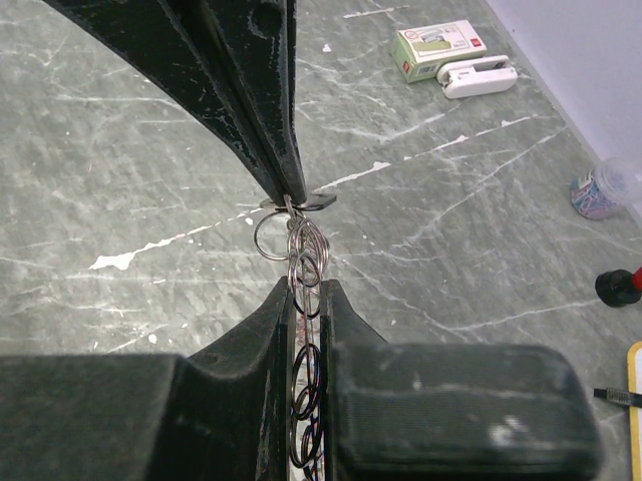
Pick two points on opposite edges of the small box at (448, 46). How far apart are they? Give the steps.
Actual size ≈ 11.8 cm
Edges: (394, 59), (481, 39)
Size in pixels = √((481 - 394)² + (59 - 39)²) = 89 px
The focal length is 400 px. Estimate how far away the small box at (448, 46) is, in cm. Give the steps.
Depth = focal length · actual size / size in pixels = 400 · 11.8 / 89 = 53.0 cm
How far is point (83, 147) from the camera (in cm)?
40.0
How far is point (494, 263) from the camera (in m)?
0.44
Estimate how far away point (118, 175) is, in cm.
39.6
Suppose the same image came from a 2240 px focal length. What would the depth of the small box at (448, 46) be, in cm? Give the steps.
Depth = focal length · actual size / size in pixels = 2240 · 11.8 / 89 = 297.0 cm
